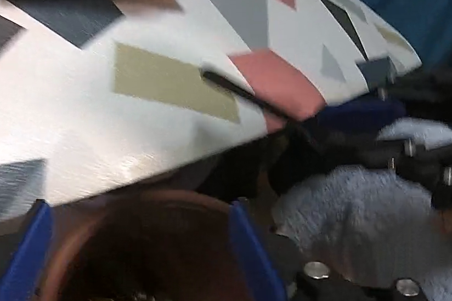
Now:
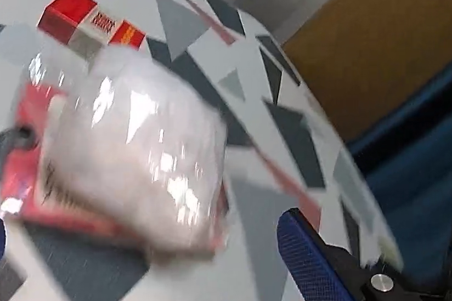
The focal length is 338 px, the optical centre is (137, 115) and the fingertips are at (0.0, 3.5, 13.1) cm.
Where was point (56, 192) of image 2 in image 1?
out of view
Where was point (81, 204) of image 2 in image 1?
out of view
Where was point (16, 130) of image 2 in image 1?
out of view
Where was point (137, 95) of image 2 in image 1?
out of view
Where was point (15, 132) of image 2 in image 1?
out of view
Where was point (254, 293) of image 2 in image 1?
[234, 32]
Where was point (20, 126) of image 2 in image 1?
out of view
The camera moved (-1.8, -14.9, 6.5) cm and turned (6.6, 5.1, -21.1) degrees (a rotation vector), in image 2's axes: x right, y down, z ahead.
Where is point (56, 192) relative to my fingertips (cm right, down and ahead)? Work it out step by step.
Same point in image 1: out of view, so can't triangulate
Estimated depth ≈ 18.3 cm
Right of the camera ≈ -4.6 cm
Down from the camera ≈ 4.3 cm
Offset = (right, down, depth) - fingertips = (-4.6, 4.3, 18.3) - (0.0, 3.5, 13.1) = (-4.6, 0.8, 5.2) cm
Would closing now pinch that exact spot? no
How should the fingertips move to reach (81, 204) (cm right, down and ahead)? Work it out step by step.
Same point in image 1: out of view, so can't triangulate
Estimated depth ≈ 18.6 cm
Right of the camera ≈ -3.2 cm
Down from the camera ≈ 5.1 cm
Offset = (right, down, depth) - fingertips = (-3.2, 5.1, 18.6) - (0.0, 3.5, 13.1) = (-3.2, 1.6, 5.5) cm
Would closing now pinch that exact spot? no
